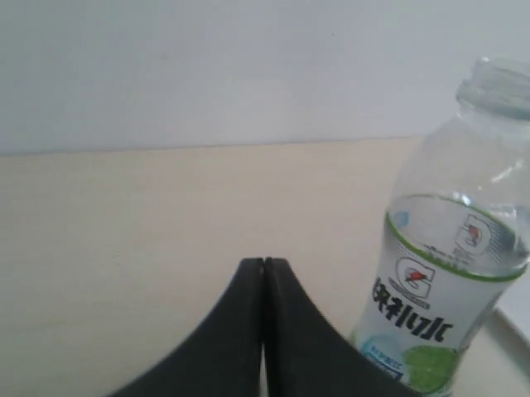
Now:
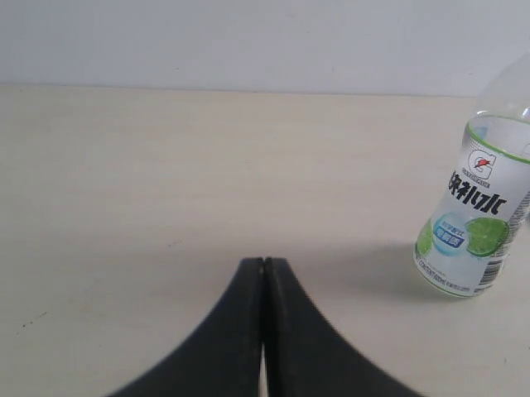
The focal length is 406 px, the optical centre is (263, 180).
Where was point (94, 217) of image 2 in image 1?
out of view
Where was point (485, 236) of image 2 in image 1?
[430, 368]
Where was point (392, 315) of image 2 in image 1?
out of view
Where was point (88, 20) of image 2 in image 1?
out of view
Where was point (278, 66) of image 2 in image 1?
[159, 121]
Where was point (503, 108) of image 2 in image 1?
[434, 202]
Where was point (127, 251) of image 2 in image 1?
out of view
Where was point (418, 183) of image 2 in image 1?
[333, 260]
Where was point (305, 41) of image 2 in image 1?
[188, 92]
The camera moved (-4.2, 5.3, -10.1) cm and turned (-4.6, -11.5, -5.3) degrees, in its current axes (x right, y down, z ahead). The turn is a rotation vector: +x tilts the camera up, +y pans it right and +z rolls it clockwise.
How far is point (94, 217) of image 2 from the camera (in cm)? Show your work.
In image 1: out of view, so can't triangulate
Estimated depth ≈ 39.0 cm
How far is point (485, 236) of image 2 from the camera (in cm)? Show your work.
In image 1: (430, 368)
Lens distortion: small
With the camera's turn undone = (430, 368) rotated by (4.6, 11.5, 5.3) degrees = (508, 366)
Parallax in y = 366 - 236 = 130 px
Pixels from centre = 366 - 180 = 186 px
Depth = (focal length × move down - pixels from centre × move ahead) / parallax = (406 × 5.3 - 186 × (-10.1)) / 130 = (2151.8 - (-1878.6)) / 130 = 4030.4 / 130 = 31.0 cm
